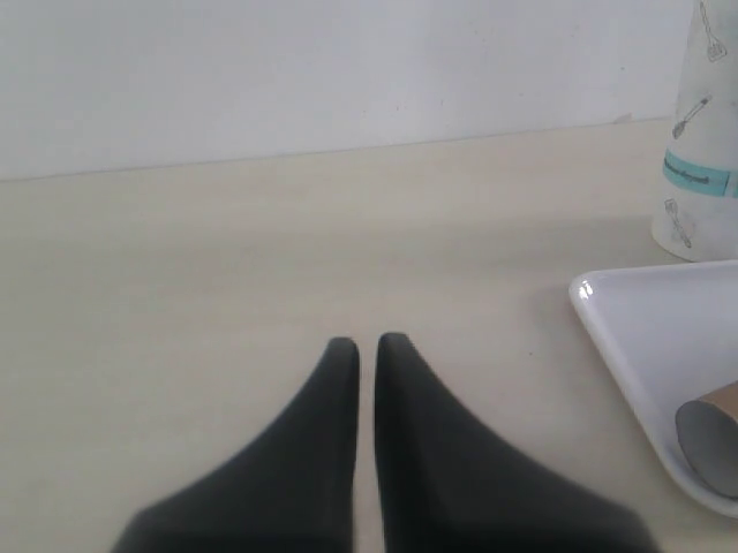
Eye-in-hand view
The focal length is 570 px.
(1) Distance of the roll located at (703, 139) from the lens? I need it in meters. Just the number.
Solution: 0.398
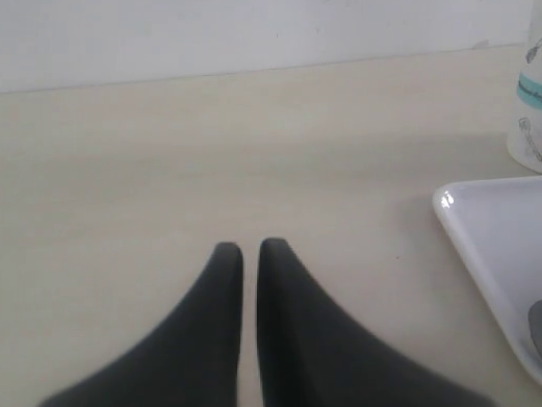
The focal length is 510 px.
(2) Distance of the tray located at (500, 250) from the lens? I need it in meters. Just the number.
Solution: 0.365
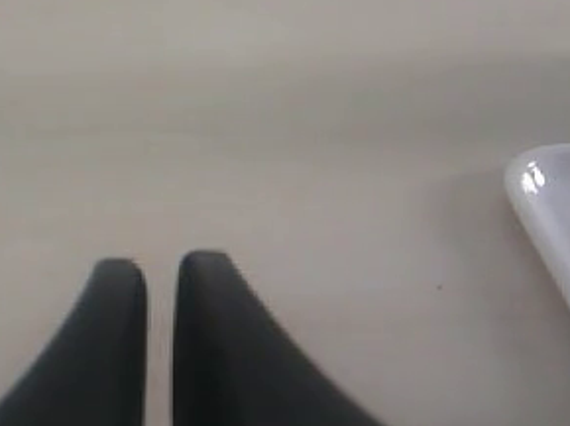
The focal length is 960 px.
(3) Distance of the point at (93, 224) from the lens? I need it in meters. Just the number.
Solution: 0.397
